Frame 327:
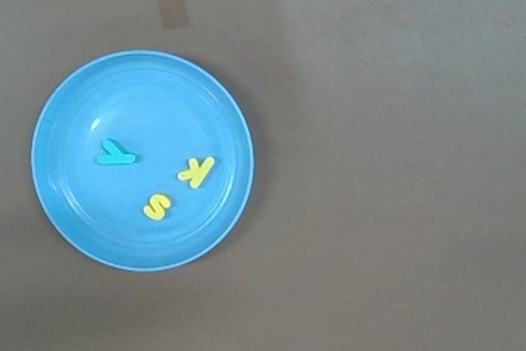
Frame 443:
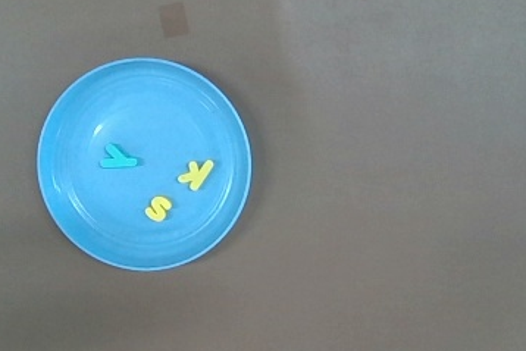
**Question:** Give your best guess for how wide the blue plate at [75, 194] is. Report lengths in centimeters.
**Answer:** roughly 19.9 centimetres

